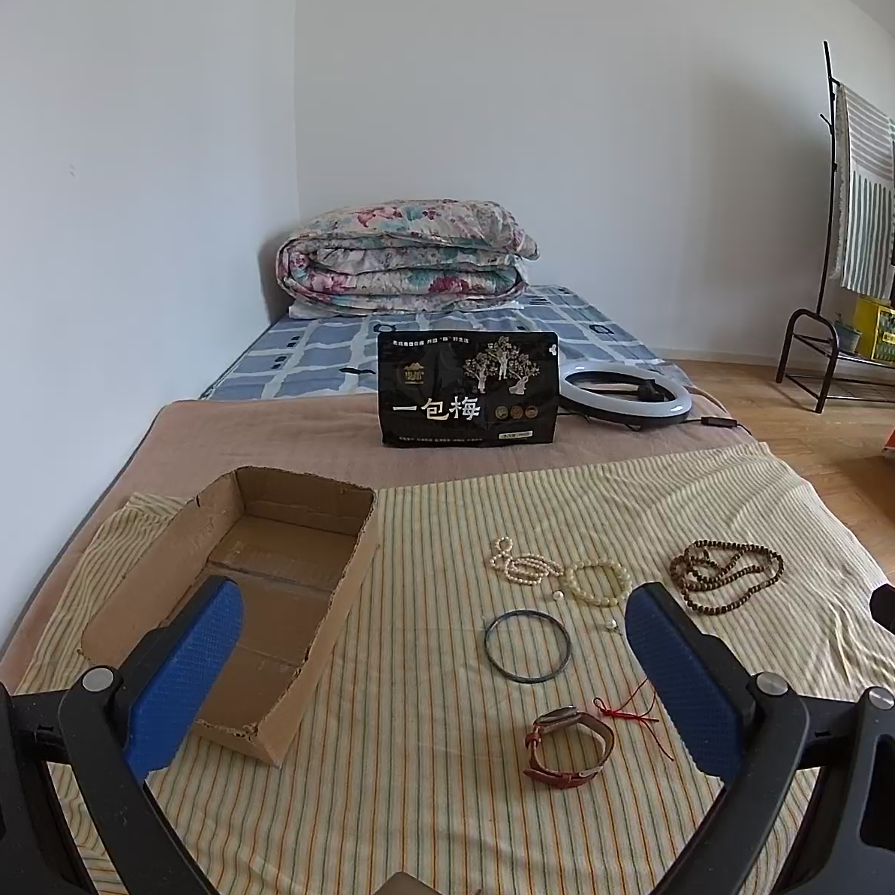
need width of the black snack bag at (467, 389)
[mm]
The black snack bag at (467, 389): about 149 millimetres.
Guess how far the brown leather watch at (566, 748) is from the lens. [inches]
Approximately 10.3 inches.
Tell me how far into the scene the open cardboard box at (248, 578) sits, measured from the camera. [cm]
It's about 39.4 centimetres away.
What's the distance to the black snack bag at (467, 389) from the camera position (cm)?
The depth is 59.2 centimetres.
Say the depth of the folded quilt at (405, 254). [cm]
The folded quilt at (405, 254) sits about 122.0 centimetres away.
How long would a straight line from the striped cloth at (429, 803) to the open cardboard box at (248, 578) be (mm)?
Around 256 millimetres, point to point.
